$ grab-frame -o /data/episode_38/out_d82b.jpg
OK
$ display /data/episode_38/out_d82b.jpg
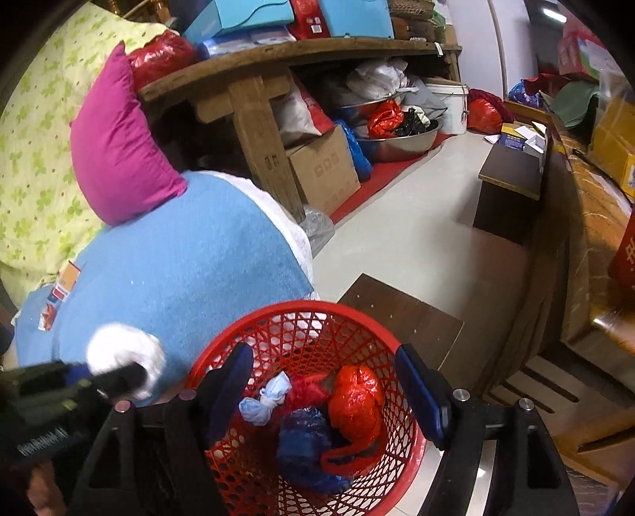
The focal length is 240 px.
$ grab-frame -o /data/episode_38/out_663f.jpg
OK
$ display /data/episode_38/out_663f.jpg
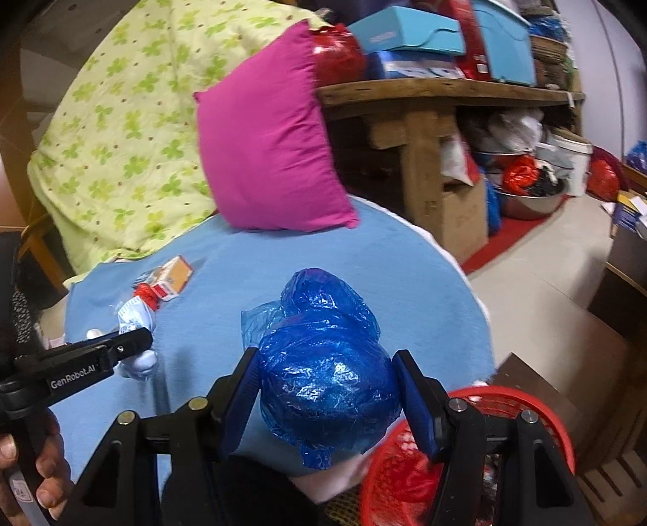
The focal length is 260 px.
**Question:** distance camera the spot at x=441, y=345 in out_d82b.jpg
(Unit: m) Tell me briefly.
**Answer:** It's about 0.306 metres away.

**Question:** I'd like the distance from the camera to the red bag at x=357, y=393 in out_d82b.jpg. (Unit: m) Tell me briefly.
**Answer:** The depth is 0.221 metres.

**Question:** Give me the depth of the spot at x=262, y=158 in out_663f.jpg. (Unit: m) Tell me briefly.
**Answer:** Somewhere near 0.389 metres.

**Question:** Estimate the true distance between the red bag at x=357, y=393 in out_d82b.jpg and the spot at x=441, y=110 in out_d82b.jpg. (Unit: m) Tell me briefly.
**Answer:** Estimated: 1.488 metres.

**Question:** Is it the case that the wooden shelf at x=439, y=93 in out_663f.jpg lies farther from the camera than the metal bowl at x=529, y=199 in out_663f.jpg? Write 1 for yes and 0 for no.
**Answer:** 0

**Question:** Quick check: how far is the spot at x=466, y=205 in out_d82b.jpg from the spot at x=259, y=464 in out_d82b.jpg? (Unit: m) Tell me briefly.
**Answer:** My estimate is 0.987 metres.

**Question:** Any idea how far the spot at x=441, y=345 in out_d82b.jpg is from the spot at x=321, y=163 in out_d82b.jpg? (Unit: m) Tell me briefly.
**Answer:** Best guess: 0.719 metres.

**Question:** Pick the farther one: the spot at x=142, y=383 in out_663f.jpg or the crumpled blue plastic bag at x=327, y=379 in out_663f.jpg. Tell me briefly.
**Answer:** I think the spot at x=142, y=383 in out_663f.jpg.

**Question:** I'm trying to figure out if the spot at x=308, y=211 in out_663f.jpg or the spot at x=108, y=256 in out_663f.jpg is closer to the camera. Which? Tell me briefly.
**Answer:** Looks like the spot at x=308, y=211 in out_663f.jpg.

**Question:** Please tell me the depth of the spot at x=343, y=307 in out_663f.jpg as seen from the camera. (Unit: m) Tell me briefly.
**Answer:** Its depth is about 0.115 metres.

